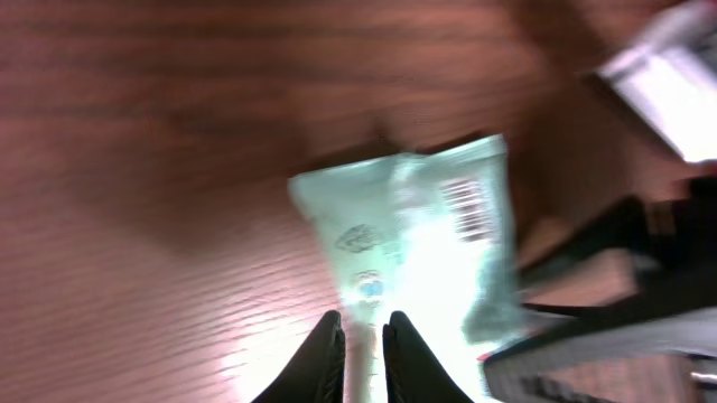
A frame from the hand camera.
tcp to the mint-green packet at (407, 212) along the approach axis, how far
To be level with the mint-green packet at (407, 212), the gripper must still advance 57 mm.
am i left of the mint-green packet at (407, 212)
yes
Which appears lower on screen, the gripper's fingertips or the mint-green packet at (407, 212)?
In the camera image, the gripper's fingertips appear lower than the mint-green packet at (407, 212).
